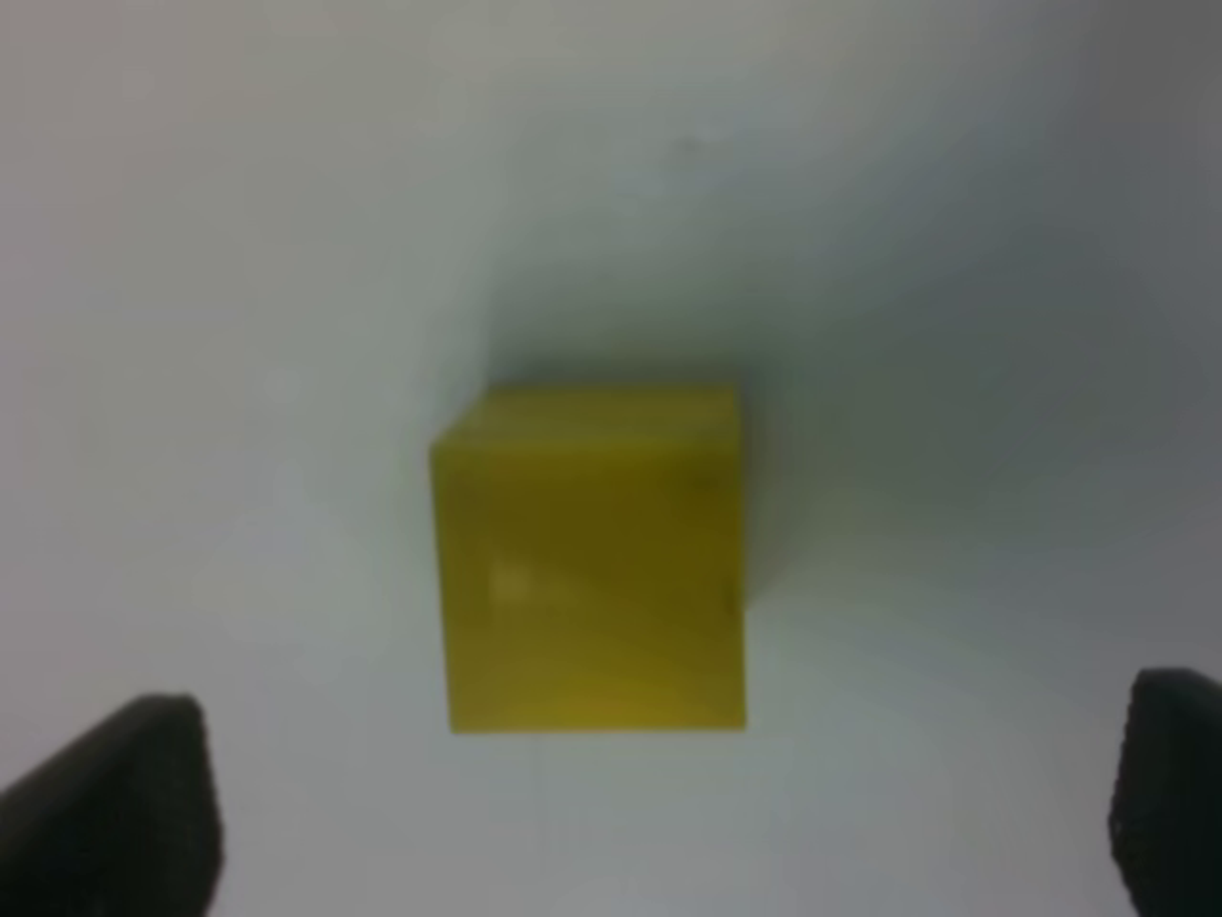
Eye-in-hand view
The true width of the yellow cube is 38 millimetres.
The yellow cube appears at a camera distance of 143 millimetres.
